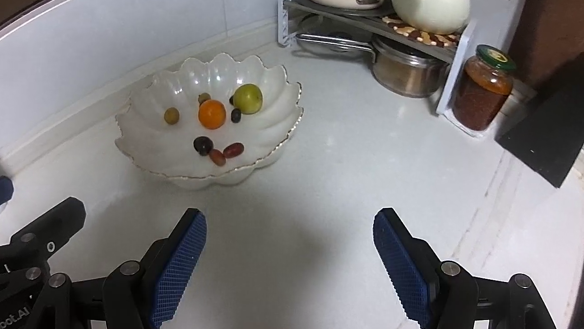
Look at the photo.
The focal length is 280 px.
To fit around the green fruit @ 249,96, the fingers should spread 48 mm.
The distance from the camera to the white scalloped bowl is 398 mm.
